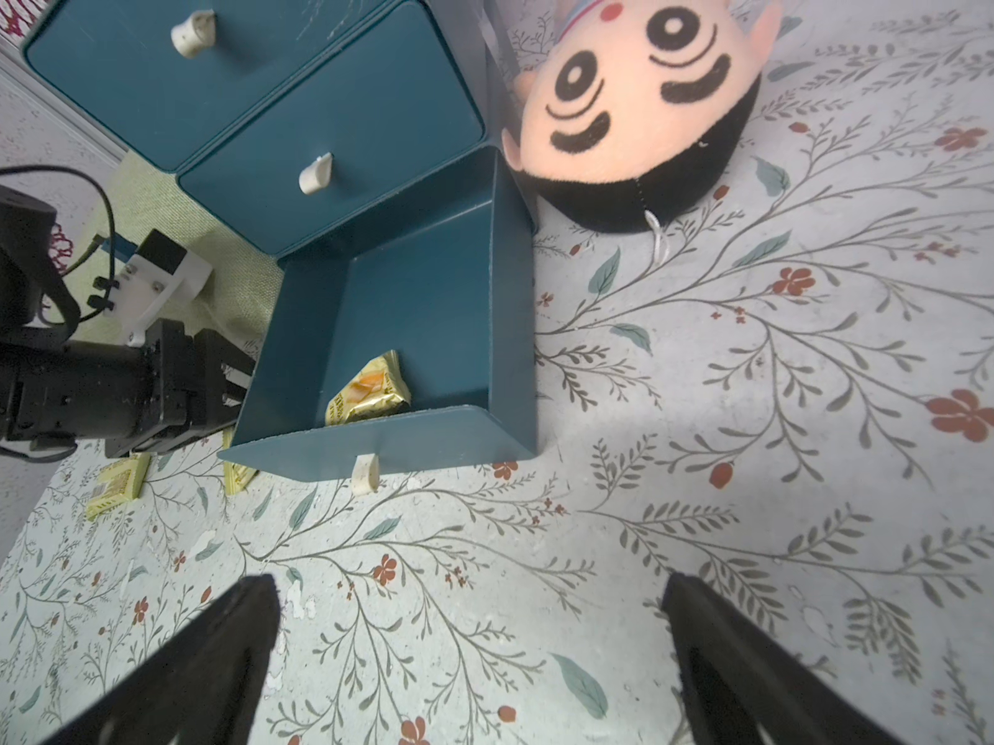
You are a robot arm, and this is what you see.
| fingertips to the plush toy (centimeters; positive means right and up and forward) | [7, 11, 16] |
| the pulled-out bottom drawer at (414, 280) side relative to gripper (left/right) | left |
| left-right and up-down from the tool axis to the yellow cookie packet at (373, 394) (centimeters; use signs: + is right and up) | [-6, -5] |
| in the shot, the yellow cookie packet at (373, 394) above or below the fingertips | above |
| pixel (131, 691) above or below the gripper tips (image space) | below |
